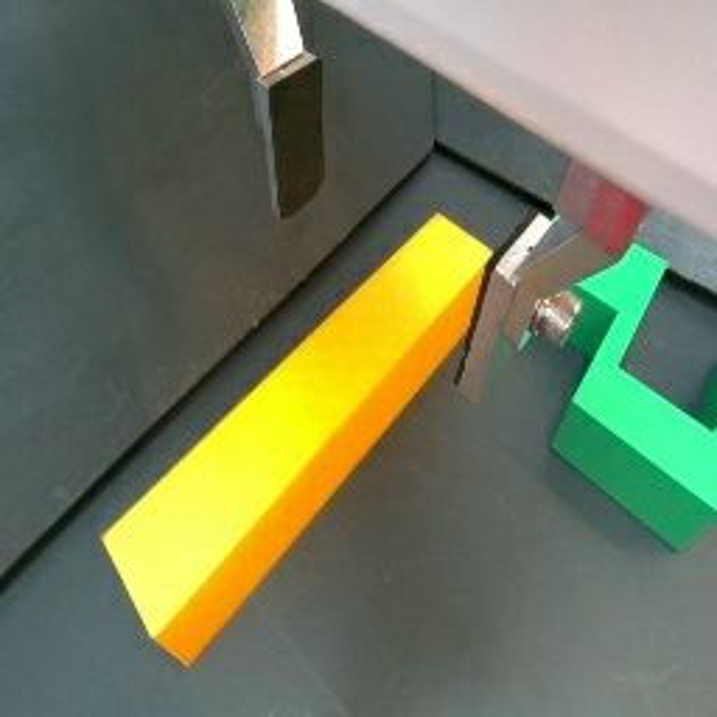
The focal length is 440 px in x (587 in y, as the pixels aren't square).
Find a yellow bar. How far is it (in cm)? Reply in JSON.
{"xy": [208, 533], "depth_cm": 15.8}
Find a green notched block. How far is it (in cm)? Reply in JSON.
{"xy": [656, 460], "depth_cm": 17.6}
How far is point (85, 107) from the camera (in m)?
0.20
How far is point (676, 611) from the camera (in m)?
0.18
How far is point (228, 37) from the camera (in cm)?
24.2
